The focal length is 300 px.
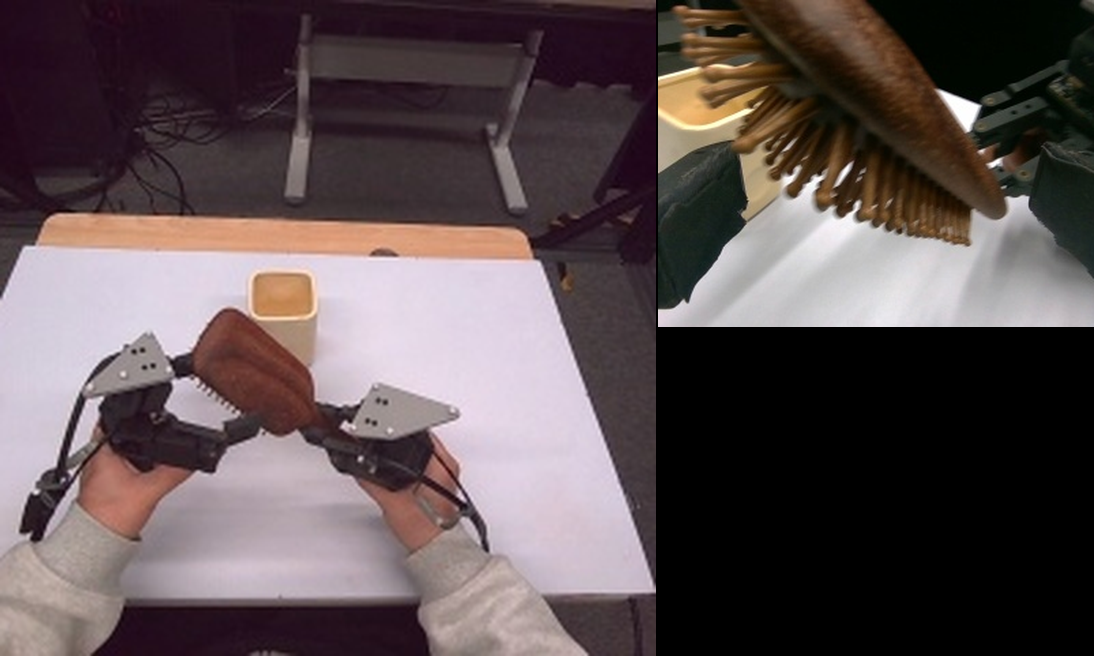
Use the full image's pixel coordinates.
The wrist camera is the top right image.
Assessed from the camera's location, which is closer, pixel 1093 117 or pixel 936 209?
pixel 936 209

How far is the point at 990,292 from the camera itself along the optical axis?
0.249 metres

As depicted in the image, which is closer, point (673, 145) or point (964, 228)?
point (964, 228)

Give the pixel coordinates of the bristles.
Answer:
[879,197]

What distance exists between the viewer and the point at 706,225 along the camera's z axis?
0.070 meters

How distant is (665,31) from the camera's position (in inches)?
57.06

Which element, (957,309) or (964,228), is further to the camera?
(957,309)

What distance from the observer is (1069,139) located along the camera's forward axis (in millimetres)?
171

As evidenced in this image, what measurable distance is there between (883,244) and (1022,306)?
4.89 inches

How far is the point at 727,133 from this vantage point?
190mm

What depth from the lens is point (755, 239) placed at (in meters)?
0.248

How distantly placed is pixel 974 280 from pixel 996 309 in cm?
2.7

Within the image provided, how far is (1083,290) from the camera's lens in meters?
0.267

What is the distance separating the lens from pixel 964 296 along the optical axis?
243mm

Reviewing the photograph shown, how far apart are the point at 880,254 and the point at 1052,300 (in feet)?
0.495

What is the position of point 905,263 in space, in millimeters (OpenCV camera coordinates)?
(25, 87, 256)

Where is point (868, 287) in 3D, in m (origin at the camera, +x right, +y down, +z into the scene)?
(-0.006, 0.099, 0.233)
